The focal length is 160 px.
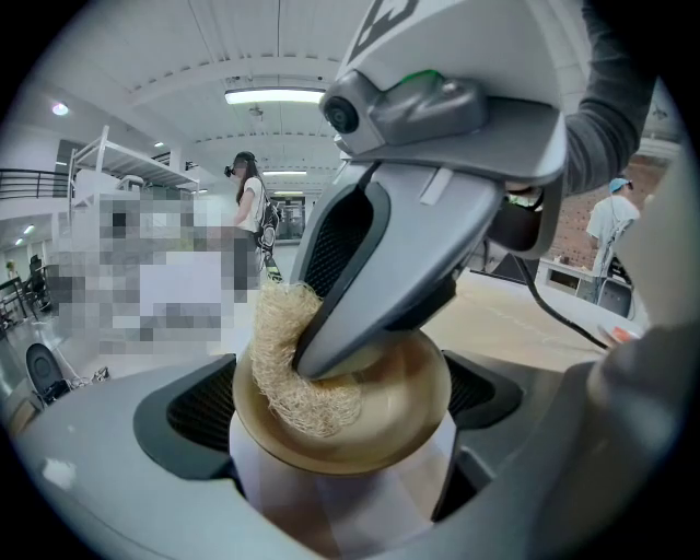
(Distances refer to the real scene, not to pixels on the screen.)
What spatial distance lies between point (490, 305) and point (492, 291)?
3.82 inches

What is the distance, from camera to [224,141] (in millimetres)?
2382

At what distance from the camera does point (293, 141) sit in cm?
286.2

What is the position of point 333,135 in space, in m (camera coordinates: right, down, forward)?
(-0.264, -2.953, 2.820)

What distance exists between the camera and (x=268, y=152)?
3309mm

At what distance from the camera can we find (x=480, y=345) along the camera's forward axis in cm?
15.3

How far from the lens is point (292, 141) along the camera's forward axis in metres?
2.864

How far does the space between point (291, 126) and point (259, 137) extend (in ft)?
2.544

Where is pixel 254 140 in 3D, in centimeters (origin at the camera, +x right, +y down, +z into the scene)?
(-194.7, -290.1, 265.3)

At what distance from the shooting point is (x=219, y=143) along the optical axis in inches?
94.58

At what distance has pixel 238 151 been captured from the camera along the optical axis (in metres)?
2.955

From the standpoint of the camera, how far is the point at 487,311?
0.740ft

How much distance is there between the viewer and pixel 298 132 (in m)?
2.643

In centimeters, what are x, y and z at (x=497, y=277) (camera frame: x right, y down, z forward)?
(45.6, 0.3, 39.6)
